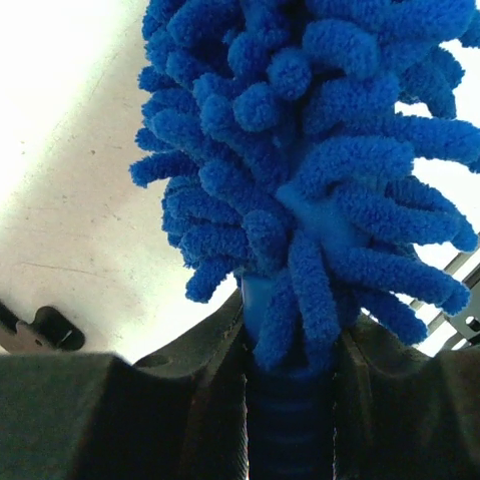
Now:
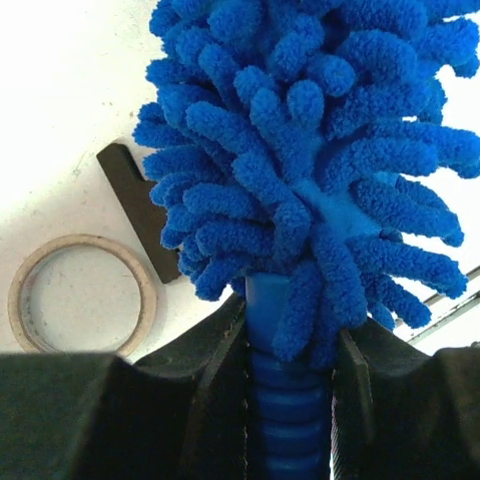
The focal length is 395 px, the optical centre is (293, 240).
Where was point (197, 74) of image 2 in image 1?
moved
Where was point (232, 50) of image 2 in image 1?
moved
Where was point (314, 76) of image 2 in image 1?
moved
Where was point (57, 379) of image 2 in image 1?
on the gripper
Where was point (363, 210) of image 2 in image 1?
moved
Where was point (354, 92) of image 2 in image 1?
moved
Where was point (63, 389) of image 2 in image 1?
on the gripper
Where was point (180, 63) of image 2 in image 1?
moved
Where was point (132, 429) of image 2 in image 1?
on the gripper
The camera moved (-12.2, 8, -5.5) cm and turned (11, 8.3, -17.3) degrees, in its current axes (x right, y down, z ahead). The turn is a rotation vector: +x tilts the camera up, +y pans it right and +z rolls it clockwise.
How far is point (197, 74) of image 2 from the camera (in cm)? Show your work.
In image 1: it moved, so can't triangulate
Depth by eye: about 9.4 cm
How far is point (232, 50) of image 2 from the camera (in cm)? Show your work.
In image 1: it moved, so can't triangulate
Depth by eye: about 9.0 cm
